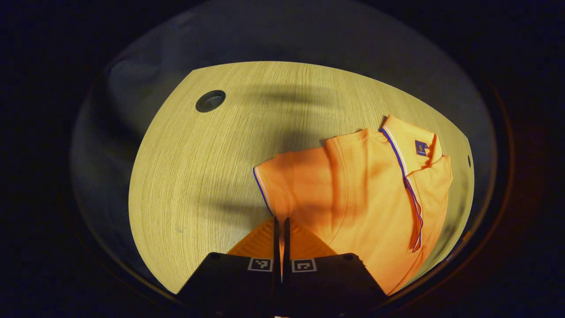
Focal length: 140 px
What's the distance from my viewpoint to pixel (264, 251) (cm)? Round it.
Answer: 8
Pixel (256, 120) vs pixel (270, 57), which is nearer the lens?
Answer: pixel (256, 120)
What is the distance between the camera and pixel (322, 214) (cm)? Round it.
Answer: 14
How far is pixel (188, 138) away from pixel (322, 214) (cm)? Round it.
Answer: 22
